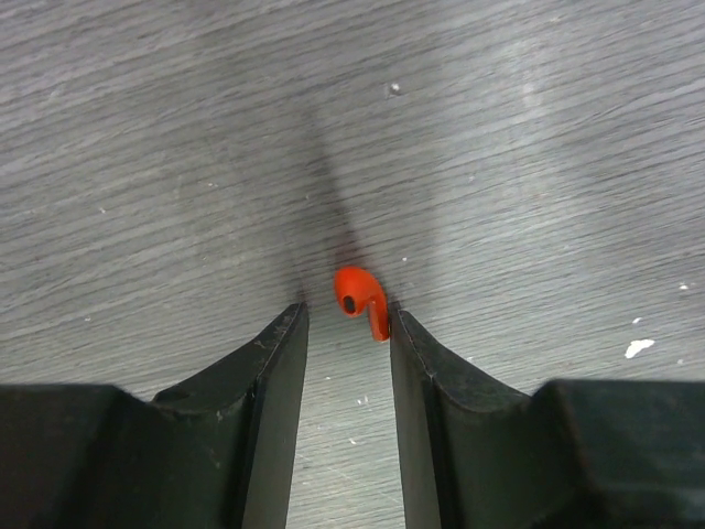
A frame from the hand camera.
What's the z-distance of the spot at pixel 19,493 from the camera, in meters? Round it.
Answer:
0.03 m
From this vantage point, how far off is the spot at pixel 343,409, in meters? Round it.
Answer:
0.17 m
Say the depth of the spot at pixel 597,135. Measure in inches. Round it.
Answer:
5 in
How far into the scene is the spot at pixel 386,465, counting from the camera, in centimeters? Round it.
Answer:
19 cm
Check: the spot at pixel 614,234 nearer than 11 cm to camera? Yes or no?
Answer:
No
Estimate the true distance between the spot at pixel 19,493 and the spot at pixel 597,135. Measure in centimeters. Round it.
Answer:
15 cm
